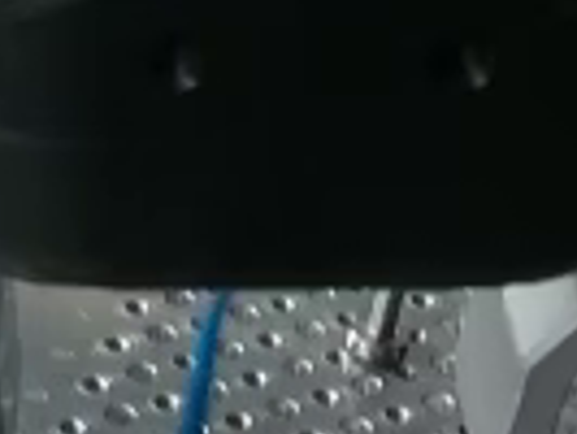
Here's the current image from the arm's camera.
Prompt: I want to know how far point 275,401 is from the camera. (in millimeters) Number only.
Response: 356

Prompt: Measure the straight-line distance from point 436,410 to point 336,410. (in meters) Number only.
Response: 0.03

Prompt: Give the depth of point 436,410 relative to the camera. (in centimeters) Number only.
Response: 36

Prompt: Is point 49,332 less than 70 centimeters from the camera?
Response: Yes

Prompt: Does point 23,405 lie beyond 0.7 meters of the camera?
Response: No

